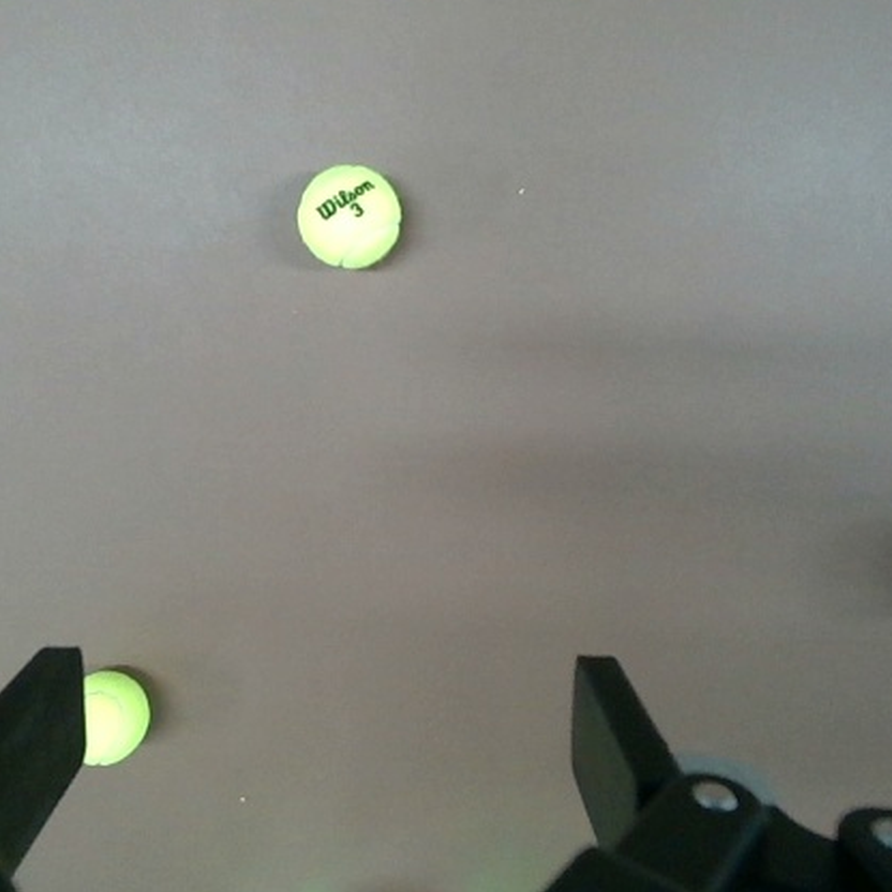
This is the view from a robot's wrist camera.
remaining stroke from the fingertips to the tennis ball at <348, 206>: 383 millimetres
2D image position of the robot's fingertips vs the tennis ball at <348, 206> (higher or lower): lower
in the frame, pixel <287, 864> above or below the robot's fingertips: below
